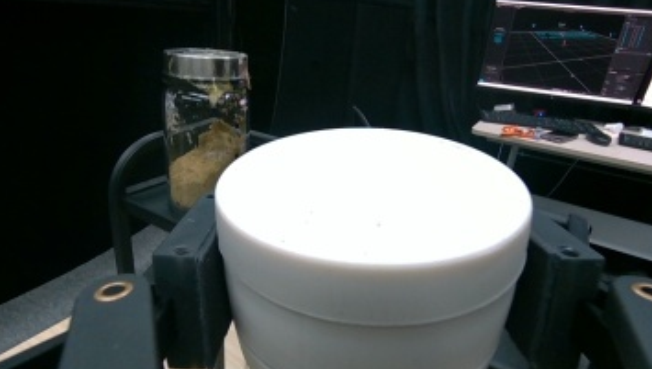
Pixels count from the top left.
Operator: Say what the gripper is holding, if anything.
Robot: A round white container
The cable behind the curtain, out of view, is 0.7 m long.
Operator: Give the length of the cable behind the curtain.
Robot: 0.7 m
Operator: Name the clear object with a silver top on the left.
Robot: A glass jar
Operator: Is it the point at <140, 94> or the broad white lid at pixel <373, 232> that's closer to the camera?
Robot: broad white lid at pixel <373, 232>
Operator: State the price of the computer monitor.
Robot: Can't tell from the photo
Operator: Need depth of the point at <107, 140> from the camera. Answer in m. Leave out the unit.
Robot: 1.3
